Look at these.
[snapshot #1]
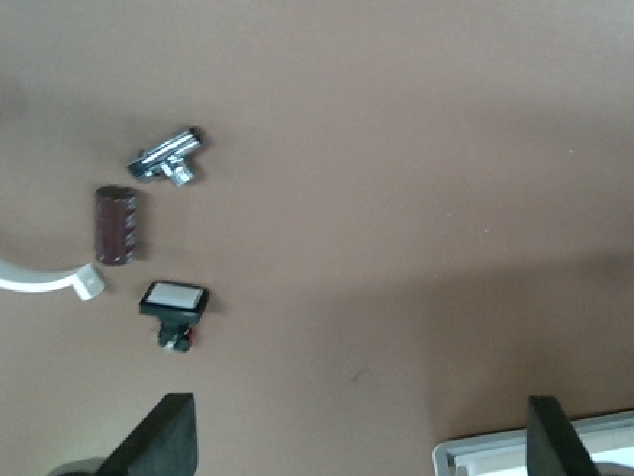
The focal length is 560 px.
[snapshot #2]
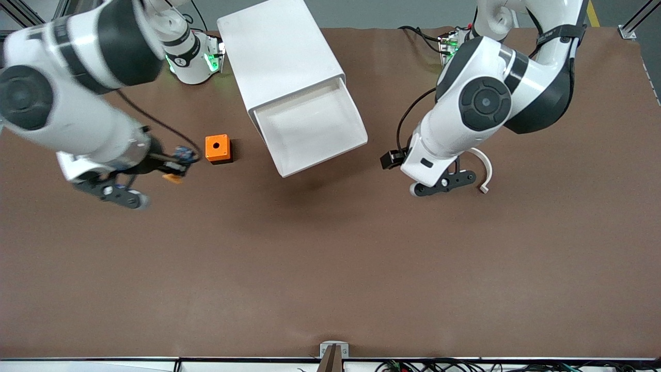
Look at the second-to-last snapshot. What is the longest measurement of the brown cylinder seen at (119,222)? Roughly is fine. It's 64 mm long.
